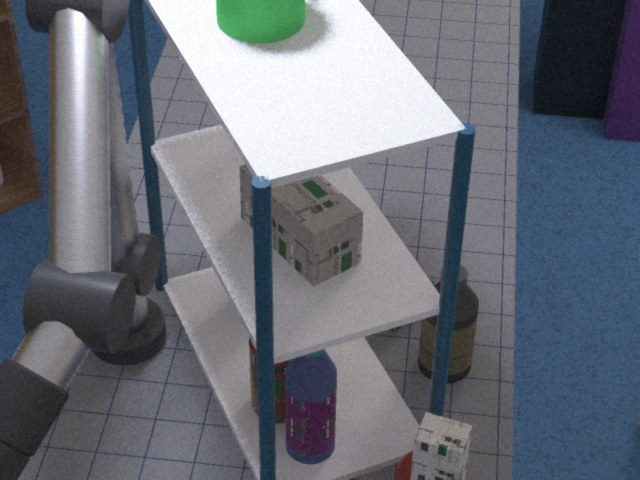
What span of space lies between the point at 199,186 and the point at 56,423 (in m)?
0.32

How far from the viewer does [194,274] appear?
166.8cm

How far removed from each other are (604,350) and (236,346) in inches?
57.40

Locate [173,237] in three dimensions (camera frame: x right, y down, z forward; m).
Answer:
(-0.194, -0.003, 1.735)

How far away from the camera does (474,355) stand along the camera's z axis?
1.58m

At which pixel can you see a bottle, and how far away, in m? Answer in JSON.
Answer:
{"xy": [310, 407], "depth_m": 1.380}

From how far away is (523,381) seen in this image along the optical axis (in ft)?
9.09

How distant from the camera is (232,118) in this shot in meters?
1.18

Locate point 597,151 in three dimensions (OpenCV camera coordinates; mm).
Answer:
(713, -227, 3362)

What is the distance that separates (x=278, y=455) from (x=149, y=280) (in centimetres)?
25.0

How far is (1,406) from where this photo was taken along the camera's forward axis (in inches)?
43.71

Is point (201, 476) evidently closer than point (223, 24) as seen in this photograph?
No

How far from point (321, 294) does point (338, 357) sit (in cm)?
25.3

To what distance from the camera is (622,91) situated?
129.64 inches

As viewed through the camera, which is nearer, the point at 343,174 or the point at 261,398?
the point at 261,398

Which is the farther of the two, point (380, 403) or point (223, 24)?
point (380, 403)

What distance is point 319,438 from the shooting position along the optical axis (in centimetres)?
141.7

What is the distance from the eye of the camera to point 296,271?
1352 millimetres
